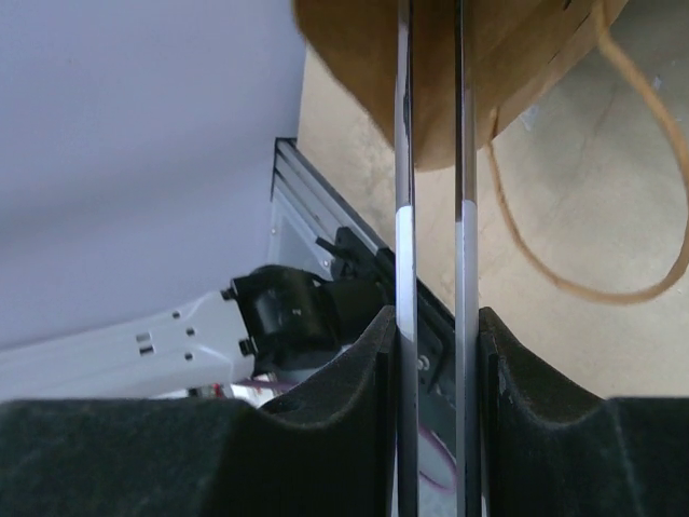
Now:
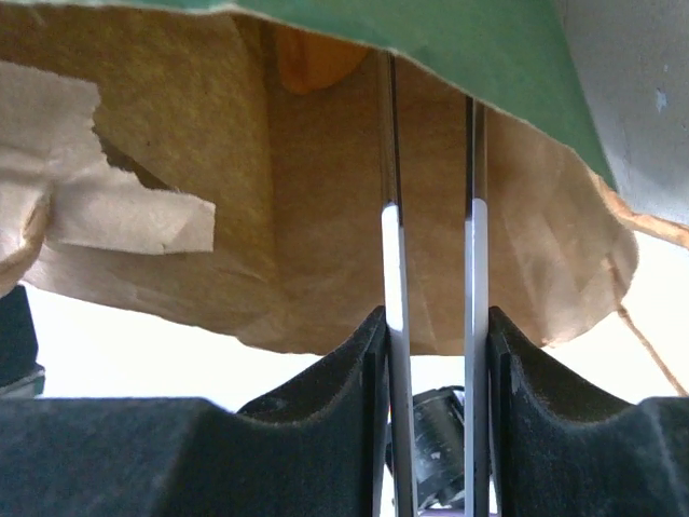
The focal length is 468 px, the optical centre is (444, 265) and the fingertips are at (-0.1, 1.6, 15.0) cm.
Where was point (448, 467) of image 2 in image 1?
[307, 323]
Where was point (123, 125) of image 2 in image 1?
out of view
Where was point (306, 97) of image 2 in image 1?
out of view
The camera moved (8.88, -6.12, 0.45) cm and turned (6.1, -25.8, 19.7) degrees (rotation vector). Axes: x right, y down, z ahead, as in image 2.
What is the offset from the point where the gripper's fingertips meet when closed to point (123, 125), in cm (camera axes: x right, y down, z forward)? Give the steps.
Same point in image 1: out of view, so can't triangulate
Depth by eye ≈ 13.3 cm
Right of the camera ≈ -9.3 cm
Down from the camera ≈ -4.0 cm
From the fingertips = (right, down, depth) - fingertips = (-9.3, -4.0, 13.3) - (-0.1, 1.6, 15.0) = (-9.2, -5.6, -1.7) cm
Between the fingers? no
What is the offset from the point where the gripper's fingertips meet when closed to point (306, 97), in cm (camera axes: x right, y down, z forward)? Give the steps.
Same point in image 1: out of view, so can't triangulate
Depth by eye ≈ 18.3 cm
Right of the camera = (x - centre x) · depth / focal length = (306 - 444) · 18.3 / 468 = -5.4 cm
Down from the camera = (y - centre y) · depth / focal length = (97 - 265) · 18.3 / 468 = -6.6 cm
From the fingertips = (right, down, depth) - fingertips = (-5.4, -6.6, 18.3) - (-0.1, 1.6, 15.0) = (-5.3, -8.2, 3.3) cm
Between the fingers? no
